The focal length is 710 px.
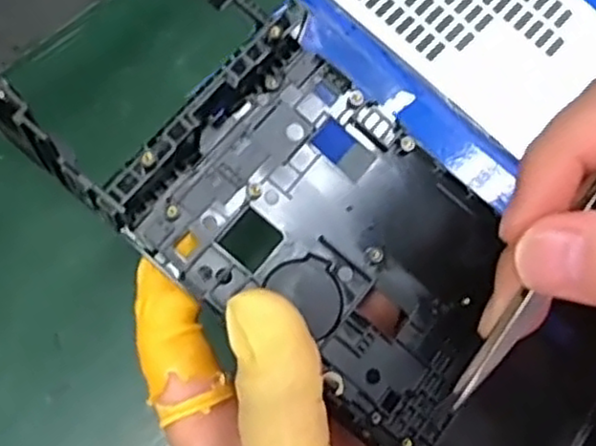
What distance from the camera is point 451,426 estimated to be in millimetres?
187

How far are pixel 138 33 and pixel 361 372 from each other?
16.6cm

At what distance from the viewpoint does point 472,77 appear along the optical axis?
0.856 ft

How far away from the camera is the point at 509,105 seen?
25.8 centimetres

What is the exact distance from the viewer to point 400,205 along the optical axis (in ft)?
0.659

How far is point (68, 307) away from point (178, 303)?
8.5cm

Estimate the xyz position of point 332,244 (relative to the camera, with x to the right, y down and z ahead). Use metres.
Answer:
(0.009, 0.006, 0.194)

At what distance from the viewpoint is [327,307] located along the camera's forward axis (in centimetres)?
19.0

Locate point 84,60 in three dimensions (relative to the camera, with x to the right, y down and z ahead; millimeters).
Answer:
(-82, -63, 274)

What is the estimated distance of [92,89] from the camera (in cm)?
27.0

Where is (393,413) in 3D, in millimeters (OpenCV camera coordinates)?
(25, 49, 185)

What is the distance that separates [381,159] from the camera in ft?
0.662

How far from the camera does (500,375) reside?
198 millimetres

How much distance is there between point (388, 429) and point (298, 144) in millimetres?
79

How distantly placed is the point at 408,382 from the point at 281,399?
0.046 metres

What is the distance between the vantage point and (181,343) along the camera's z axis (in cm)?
18.6

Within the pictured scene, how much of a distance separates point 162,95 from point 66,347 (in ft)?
0.324

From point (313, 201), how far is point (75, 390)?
11.6 cm
